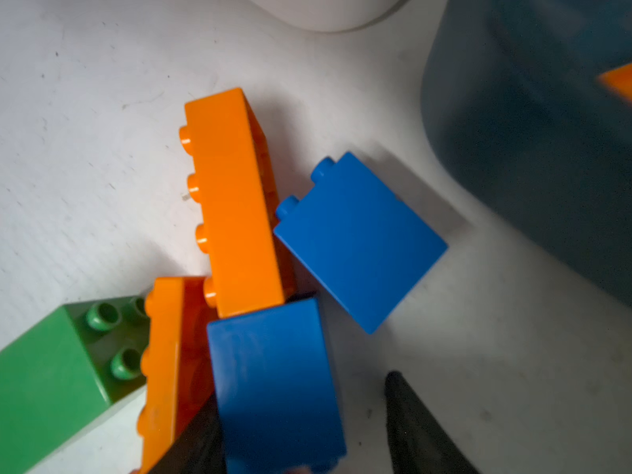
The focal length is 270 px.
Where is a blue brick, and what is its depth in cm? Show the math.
Location: (274, 380)
Edges: (218, 402), (334, 383)
Apparent size = sqrt((334 - 218)**2 + (402 - 383)**2) = 118 px
Actual size ~ 3.1 cm
Distance from the camera = focal length * actual size / apparent size = 270 * 3.1 / 118 = 7.1 cm
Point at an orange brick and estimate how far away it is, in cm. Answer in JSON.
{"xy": [233, 204], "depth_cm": 7.9}
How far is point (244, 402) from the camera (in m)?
0.070
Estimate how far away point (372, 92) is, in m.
0.112
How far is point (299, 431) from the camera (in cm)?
6.9
